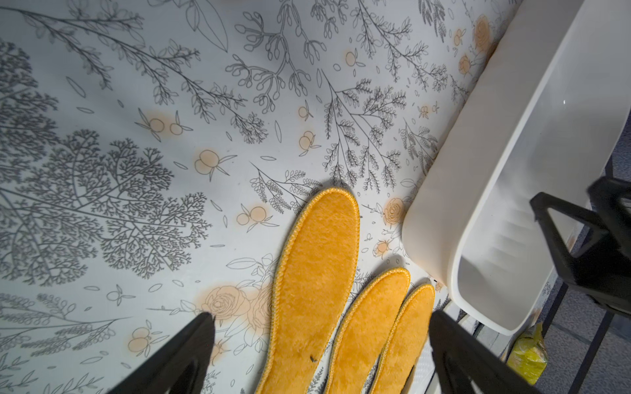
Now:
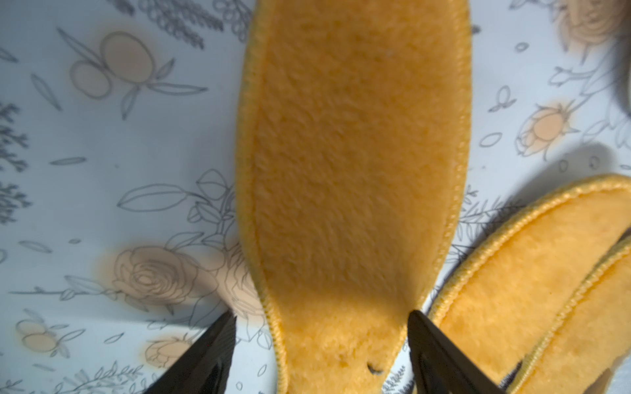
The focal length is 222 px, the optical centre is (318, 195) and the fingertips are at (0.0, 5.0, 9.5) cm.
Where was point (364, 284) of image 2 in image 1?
[317, 309]
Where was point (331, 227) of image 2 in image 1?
[309, 281]
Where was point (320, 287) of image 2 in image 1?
[300, 309]
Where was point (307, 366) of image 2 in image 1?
[284, 355]
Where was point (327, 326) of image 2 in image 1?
[298, 330]
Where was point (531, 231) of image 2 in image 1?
[377, 287]
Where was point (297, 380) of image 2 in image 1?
[277, 364]
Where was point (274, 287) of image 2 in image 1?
[282, 307]
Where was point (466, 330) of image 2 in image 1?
[354, 337]
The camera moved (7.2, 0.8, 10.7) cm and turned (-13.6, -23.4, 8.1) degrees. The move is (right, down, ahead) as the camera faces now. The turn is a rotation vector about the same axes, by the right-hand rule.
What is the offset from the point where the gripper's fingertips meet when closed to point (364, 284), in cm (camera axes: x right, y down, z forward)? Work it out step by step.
Match in image 1: (317, 309)
Lens distortion: small
Corrected for the turn = (317, 309) rotated by (13.6, 23.4, -8.1) degrees = (422, 248)
Parallax in x = 422 - 364 = 58 px
Pixels from centre = 422 - 318 = 104 px
Depth = (focal length × move right - pixels from centre × move ahead) / parallax = (222 × 7.2 - 104 × 10.7) / 58 = (1598.4 - 1112.8) / 58 = 485.6 / 58 = 8.4 cm
Right of the camera ≈ 1.8 cm
Down from the camera ≈ 3.2 cm
From the fingertips = (right, down, depth) - fingertips = (1.8, 3.2, 8.4) - (0.0, 5.0, 9.5) = (1.8, -1.8, -1.1) cm
Would closing now pinch that exact spot? no
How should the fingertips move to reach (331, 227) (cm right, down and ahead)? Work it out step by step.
Match in image 1: (309, 281)
Lens distortion: small
Corrected for the turn = (309, 281) rotated by (13.6, 23.4, -8.1) degrees = (410, 222)
Parallax in x = 410 - 331 = 79 px
Pixels from centre = 410 - 318 = 92 px
Depth = (focal length × move right - pixels from centre × move ahead) / parallax = (222 × 7.2 - 92 × 10.7) / 79 = (1598.4 - 984.4) / 79 = 614 / 79 = 7.8 cm
Right of the camera = (x - centre x) × depth / focal length = (331 - 318) × 7.8 / 222 = 0.5 cm
Down from the camera = (y - centre y) × depth / focal length = (227 - 195) × 7.8 / 222 = 1.1 cm
From the fingertips = (right, down, depth) - fingertips = (0.5, 1.1, 7.8) - (0.0, 5.0, 9.5) = (0.5, -3.9, -1.7) cm
Would closing now pinch that exact spot? no
